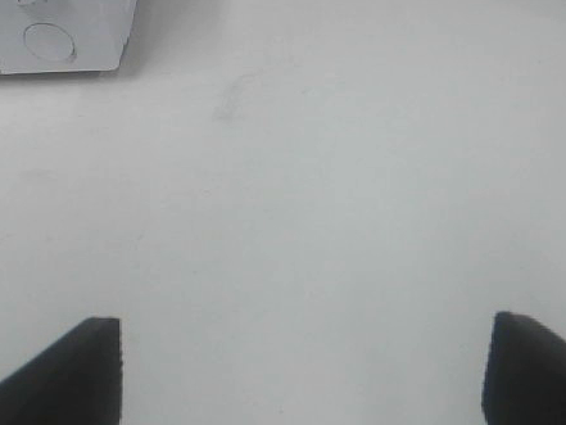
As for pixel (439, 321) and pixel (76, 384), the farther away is pixel (439, 321).
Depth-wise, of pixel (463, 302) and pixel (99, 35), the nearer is pixel (463, 302).
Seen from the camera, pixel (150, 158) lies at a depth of 46.1 cm.
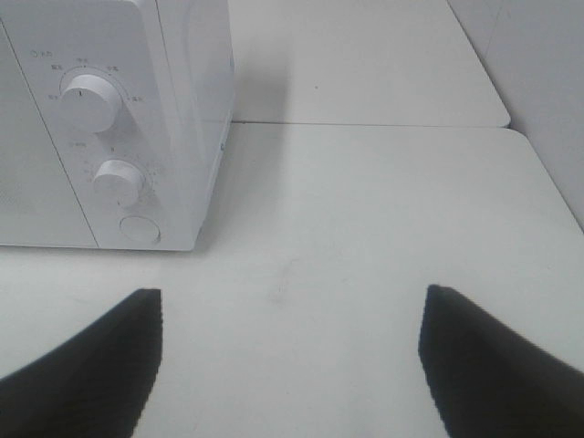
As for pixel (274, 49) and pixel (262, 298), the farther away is pixel (274, 49).
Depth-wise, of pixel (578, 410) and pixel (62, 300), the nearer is pixel (578, 410).
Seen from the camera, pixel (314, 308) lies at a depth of 40.0 cm.
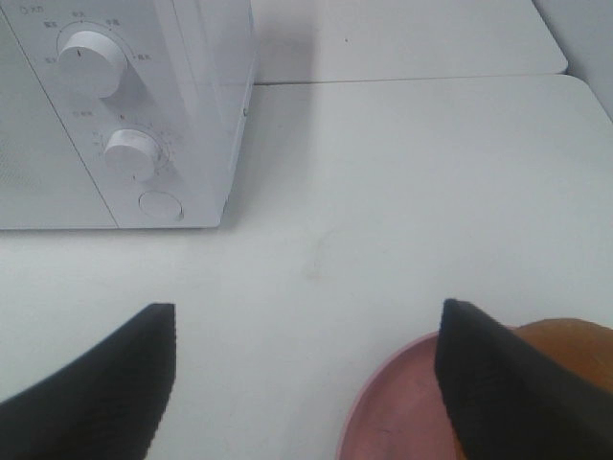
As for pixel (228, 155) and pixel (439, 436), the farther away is pixel (228, 155).
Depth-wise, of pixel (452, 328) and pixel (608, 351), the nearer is pixel (452, 328).
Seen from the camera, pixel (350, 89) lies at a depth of 56.8 cm.
